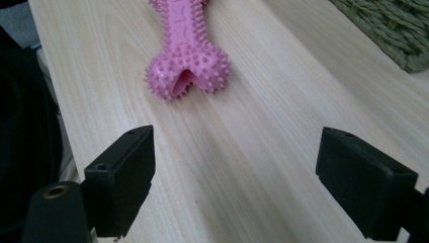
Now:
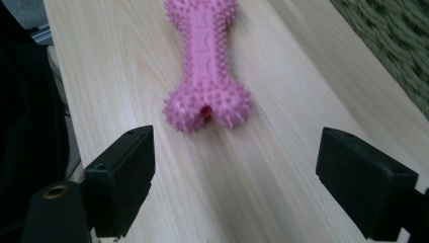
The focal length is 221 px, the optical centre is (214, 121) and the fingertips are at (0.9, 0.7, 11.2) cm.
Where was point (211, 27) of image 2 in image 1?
[187, 0]
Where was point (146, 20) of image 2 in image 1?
[127, 6]
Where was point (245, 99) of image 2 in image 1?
[222, 59]
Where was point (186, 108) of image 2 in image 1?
[166, 72]
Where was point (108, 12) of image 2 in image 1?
[91, 3]
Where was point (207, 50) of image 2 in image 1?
[183, 20]
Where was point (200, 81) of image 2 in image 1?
[178, 47]
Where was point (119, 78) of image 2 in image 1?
[104, 60]
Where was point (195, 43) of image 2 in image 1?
[172, 14]
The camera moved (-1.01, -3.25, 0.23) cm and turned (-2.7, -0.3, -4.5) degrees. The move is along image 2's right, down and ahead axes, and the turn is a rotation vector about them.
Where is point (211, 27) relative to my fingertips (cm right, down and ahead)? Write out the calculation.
In image 1: (187, 0)
Lens distortion: small
Corrected for the turn = (187, 0) rotated by (2.7, 0.3, 4.5) degrees = (198, -16)
Parallax in y = -16 - 27 = -43 px
Pixels from centre = -16 - 121 = -137 px
Depth = (focal length * move down - pixels from centre * move ahead) / parallax = (221 * (-3.25) - (-137) * 0.23) / (-43) = (-718.25 - (-31.51)) / (-43) = -686.74 / (-43) = 16.0 cm
Right of the camera = (x - centre x) * depth / focal length = (211 - 214) * 16.0 / 221 = -0.2 cm
Down from the camera = (y - centre y) * depth / focal length = (27 - 121) * 16.0 / 221 = -6.8 cm
Offset = (right, down, depth) - fingertips = (-0.2, -6.8, 16.0) - (0.9, 0.7, 11.2) = (-1.1, -7.5, 4.8) cm
Is that point where the fingertips would close? no
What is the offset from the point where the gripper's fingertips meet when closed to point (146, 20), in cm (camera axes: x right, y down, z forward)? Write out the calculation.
In image 1: (127, 6)
Lens distortion: small
Corrected for the turn = (127, 6) rotated by (2.7, 0.3, 4.5) degrees = (136, -14)
Parallax in y = -14 - 20 = -34 px
Pixels from centre = -14 - 121 = -135 px
Depth = (focal length * move down - pixels from centre * move ahead) / parallax = (221 * (-3.25) - (-135) * 0.23) / (-34) = (-718.25 - (-31.05)) / (-34) = -687.2 / (-34) = 20.2 cm
Right of the camera = (x - centre x) * depth / focal length = (146 - 214) * 20.2 / 221 = -6.2 cm
Down from the camera = (y - centre y) * depth / focal length = (20 - 121) * 20.2 / 221 = -9.2 cm
Offset = (right, down, depth) - fingertips = (-6.2, -9.2, 20.2) - (0.9, 0.7, 11.2) = (-7.1, -9.9, 9.0) cm
Is that point where the fingertips would close? no
